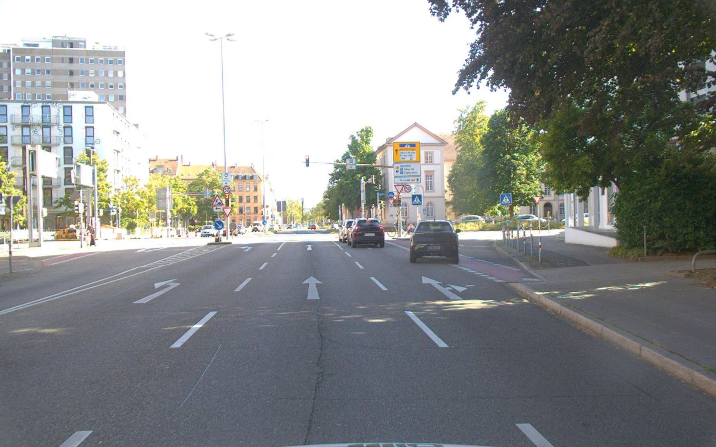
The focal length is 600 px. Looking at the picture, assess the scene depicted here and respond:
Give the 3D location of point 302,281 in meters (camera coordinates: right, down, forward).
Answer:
(-1.52, 1.48, 15.04)

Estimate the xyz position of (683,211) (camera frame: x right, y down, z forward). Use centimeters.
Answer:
(968, -25, 1824)

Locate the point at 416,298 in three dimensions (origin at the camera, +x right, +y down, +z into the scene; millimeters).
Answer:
(1058, 1501, 12128)

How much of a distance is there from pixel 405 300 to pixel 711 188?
12.2 m

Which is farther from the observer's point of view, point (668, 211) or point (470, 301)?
point (668, 211)

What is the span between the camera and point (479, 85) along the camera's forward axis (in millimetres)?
15262

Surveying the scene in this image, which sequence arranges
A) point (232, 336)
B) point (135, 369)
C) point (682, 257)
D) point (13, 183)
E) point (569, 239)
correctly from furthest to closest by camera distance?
point (13, 183)
point (569, 239)
point (682, 257)
point (232, 336)
point (135, 369)

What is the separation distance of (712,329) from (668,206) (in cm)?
1196

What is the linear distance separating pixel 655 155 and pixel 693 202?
249 cm

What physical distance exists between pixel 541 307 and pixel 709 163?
12461mm

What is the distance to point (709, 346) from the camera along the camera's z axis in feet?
22.4

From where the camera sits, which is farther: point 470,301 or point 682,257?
point 682,257

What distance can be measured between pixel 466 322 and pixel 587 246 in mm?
20160

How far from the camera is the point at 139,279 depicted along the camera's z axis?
16.7 metres

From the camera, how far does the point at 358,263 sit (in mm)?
21440

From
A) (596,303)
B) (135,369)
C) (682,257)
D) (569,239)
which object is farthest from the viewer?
(569,239)

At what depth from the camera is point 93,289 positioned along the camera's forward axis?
14301 mm

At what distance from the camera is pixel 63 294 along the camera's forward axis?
45.6ft

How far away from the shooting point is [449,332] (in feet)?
27.6

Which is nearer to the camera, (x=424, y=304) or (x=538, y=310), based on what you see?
(x=538, y=310)

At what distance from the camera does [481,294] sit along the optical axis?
1273 cm

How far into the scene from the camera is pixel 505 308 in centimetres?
1072

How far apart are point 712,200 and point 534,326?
41.1ft
